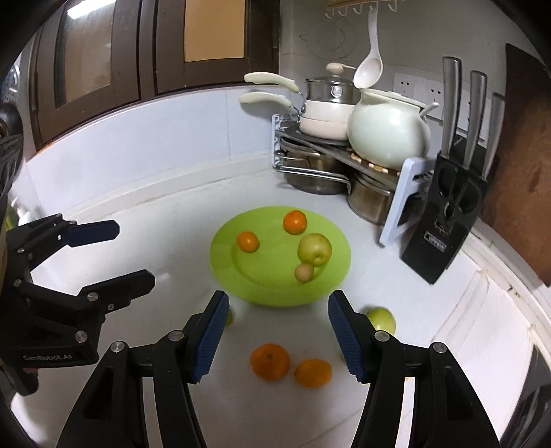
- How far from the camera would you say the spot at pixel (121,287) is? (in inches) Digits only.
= 3.9
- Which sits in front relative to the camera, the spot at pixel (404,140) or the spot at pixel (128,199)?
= spot at pixel (404,140)
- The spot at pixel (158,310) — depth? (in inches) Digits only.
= 9.8
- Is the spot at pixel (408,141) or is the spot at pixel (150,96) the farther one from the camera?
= spot at pixel (150,96)
